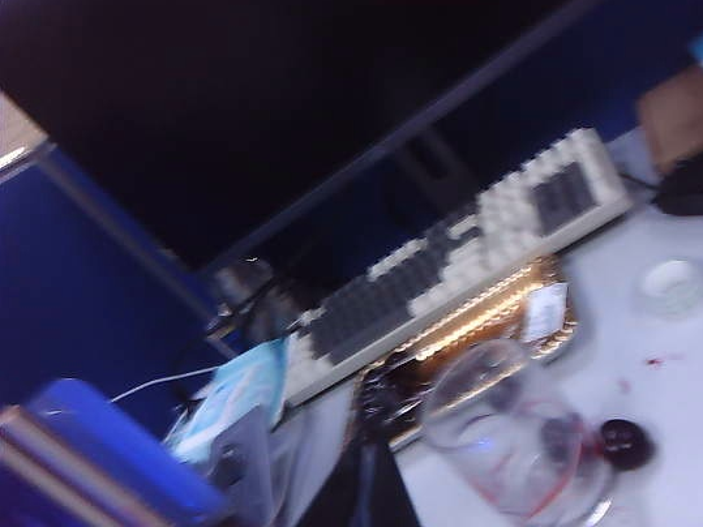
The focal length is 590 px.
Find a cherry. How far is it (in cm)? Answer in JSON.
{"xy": [626, 442], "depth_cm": 33.5}
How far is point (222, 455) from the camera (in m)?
0.588
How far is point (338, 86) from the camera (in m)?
0.597
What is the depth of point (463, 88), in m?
0.570
